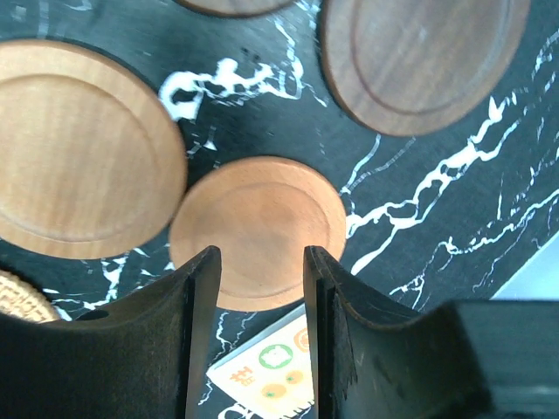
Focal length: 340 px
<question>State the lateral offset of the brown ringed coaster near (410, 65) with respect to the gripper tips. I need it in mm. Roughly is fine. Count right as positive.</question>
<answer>64</answer>
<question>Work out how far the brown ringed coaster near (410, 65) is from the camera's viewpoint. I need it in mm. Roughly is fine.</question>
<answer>143</answer>
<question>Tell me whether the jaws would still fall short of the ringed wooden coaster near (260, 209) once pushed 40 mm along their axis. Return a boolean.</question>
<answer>false</answer>
